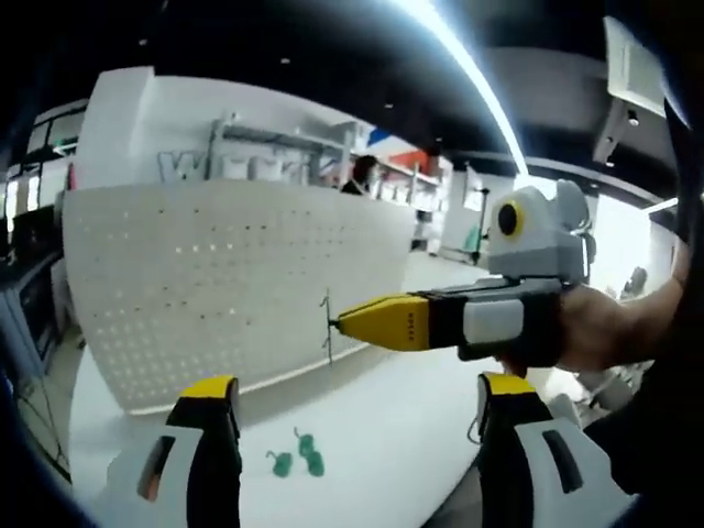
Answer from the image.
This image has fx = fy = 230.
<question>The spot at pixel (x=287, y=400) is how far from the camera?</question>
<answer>The spot at pixel (x=287, y=400) sits 37.5 cm from the camera.</answer>
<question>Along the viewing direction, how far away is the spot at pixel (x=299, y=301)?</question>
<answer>The spot at pixel (x=299, y=301) appears at a camera distance of 41.0 cm.</answer>
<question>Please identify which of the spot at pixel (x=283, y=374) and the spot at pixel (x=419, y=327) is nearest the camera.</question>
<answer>Looking at the spot at pixel (x=283, y=374) and the spot at pixel (x=419, y=327), the camera sits closer to the spot at pixel (x=419, y=327).</answer>
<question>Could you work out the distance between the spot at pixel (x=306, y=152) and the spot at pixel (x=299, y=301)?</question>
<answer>The vector from the spot at pixel (x=306, y=152) to the spot at pixel (x=299, y=301) has a length of 293.2 cm.</answer>
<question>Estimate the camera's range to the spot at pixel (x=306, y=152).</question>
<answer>From the viewpoint of this photo, the spot at pixel (x=306, y=152) is 279.7 cm away.</answer>
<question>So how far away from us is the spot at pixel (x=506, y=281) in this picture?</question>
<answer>The spot at pixel (x=506, y=281) sits 14.5 cm from the camera.</answer>
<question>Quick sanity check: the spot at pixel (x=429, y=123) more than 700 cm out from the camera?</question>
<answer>No.</answer>
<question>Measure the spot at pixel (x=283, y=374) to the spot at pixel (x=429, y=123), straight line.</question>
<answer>In the real scene, the spot at pixel (x=283, y=374) and the spot at pixel (x=429, y=123) are separated by 405.1 cm, point to point.</answer>
